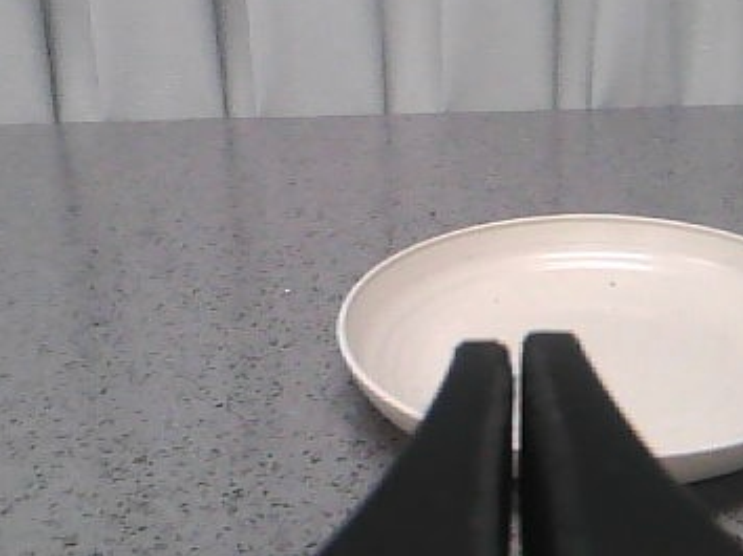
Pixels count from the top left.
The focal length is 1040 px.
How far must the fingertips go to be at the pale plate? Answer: 310 millimeters
